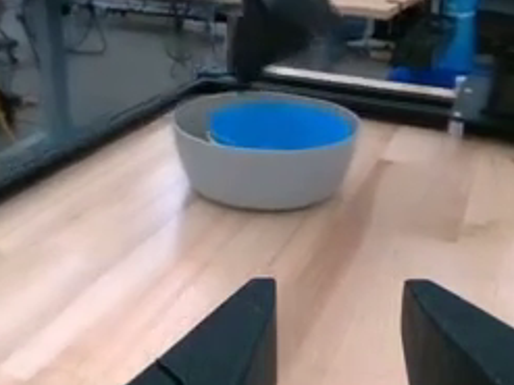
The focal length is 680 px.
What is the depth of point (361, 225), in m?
0.532
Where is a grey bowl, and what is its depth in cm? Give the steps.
Location: (261, 157)
Edge pixels: (177, 150), (354, 150)
Size in pixels = 354 - 177 = 177 px
True size ~ 14.2 cm
Distance = focal length * true size / size in pixels = 680 * 14.2 / 177 = 54.6 cm
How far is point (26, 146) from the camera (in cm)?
302.7
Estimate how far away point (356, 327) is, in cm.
40.7
